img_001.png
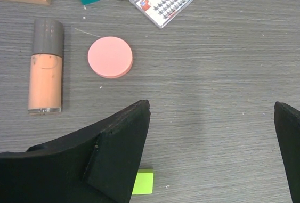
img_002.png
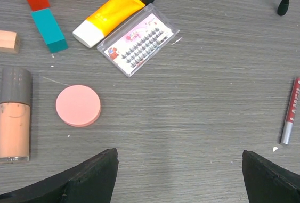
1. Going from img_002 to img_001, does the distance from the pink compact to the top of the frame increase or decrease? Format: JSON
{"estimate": "decrease"}
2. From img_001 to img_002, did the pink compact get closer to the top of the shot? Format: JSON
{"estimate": "no"}
